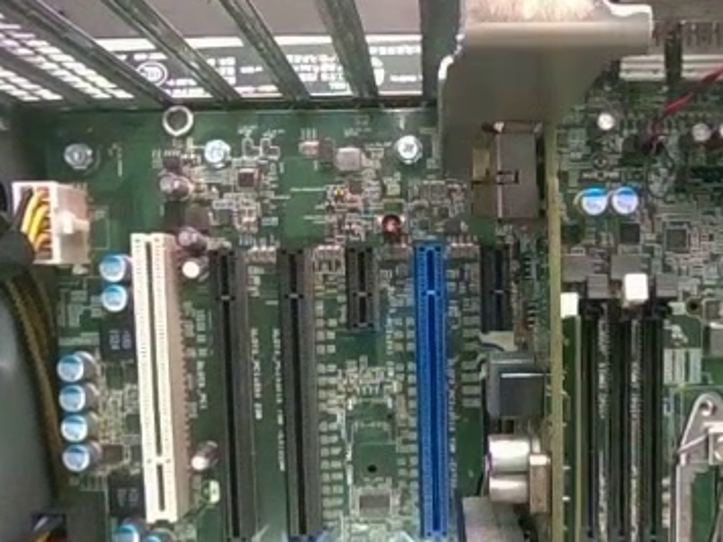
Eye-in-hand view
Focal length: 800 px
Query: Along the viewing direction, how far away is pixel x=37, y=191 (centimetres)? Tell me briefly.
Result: Approximately 23.5 centimetres.
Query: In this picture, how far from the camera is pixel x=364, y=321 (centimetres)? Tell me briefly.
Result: The camera is 24.2 centimetres from pixel x=364, y=321.
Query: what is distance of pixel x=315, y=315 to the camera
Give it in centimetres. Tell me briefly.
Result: It's about 25.1 centimetres away.
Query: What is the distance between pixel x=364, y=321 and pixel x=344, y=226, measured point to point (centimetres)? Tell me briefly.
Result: Around 3.1 centimetres.
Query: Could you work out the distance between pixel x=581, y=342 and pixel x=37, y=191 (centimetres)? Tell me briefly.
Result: My estimate is 16.1 centimetres.
